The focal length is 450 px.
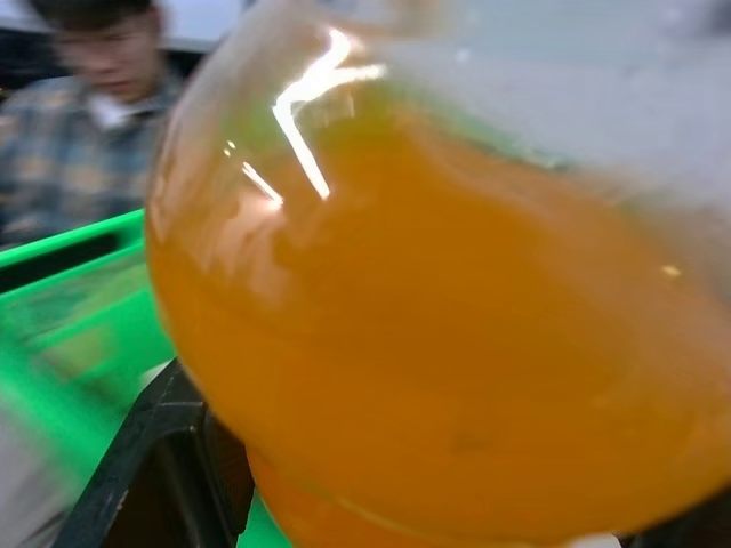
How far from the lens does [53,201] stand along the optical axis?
0.84 meters

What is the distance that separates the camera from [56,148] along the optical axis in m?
0.85

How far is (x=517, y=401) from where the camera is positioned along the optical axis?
80 mm

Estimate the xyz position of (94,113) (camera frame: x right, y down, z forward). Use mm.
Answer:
(-509, -305, 836)

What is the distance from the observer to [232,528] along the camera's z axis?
0.07 metres

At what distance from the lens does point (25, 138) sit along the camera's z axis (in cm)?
87.2

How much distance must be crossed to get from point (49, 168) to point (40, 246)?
0.64m

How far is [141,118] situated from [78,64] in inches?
5.10

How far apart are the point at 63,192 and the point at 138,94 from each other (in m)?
0.24

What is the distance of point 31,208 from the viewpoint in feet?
2.79

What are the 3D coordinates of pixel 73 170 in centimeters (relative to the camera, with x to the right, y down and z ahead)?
(-55.0, -19.9, 84.0)

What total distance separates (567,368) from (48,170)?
3.369 feet

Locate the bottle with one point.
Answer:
[435, 320]

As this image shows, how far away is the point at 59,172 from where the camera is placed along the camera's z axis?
2.770ft

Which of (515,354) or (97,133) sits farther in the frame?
(97,133)

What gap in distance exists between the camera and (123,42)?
2.556ft

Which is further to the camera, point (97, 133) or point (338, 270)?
point (97, 133)
